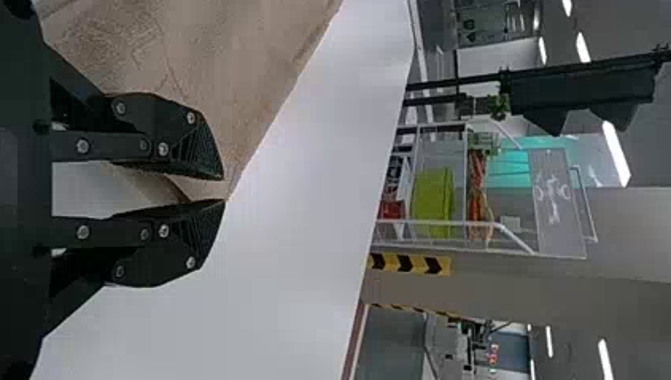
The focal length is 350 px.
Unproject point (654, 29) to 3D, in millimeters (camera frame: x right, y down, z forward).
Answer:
(3766, -1900, 3991)

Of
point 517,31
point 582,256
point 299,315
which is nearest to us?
point 299,315

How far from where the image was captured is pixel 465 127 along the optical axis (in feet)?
6.64

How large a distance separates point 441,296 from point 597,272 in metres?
0.99

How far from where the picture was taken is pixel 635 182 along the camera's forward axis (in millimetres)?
4297

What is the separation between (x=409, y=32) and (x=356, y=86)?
533 mm

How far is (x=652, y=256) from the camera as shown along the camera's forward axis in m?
1.87

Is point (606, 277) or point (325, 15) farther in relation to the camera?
point (606, 277)

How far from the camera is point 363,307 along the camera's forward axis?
3092mm

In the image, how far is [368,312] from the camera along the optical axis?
340.3 cm

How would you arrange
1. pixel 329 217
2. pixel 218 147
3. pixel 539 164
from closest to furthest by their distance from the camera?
pixel 218 147 < pixel 329 217 < pixel 539 164

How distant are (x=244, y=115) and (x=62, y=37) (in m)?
0.14

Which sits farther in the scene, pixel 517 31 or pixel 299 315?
pixel 517 31

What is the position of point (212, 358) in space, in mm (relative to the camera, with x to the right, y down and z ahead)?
(-108, 148, 303)

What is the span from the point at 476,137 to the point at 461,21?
401.82 inches

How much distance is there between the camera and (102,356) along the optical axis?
0.717 feet

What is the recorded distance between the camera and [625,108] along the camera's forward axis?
1964 mm

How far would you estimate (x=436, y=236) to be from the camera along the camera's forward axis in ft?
5.93

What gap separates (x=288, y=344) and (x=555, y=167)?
6.596ft

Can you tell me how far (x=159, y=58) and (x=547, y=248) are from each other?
1882 millimetres

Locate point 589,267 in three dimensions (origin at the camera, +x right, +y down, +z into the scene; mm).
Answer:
(1456, 447, 1944)

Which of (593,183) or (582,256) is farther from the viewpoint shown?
(593,183)

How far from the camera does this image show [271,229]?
38.8cm
